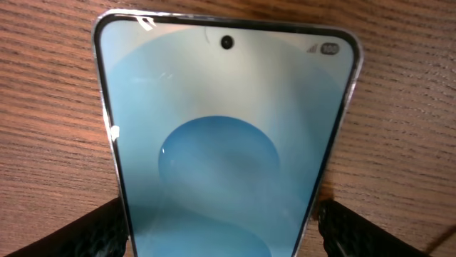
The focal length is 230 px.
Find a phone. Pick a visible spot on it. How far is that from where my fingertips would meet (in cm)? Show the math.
Where the fingertips would meet: pixel (226, 211), depth ≈ 9.5 cm
Phone: pixel (226, 89), depth ≈ 6.4 cm
Forward = object depth − fingertip depth = 6.4 − 9.5 = -3.1 cm
Right of the fingertips ≈ 0.0 cm
Down from the fingertips ≈ -4.5 cm
Distance = √(forward² + right² + down²) = √((-3.1)² + 0.0² + (-4.5)²) = 5.5 cm
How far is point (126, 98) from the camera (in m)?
0.065
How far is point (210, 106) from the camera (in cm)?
6.6
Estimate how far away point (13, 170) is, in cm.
9.0
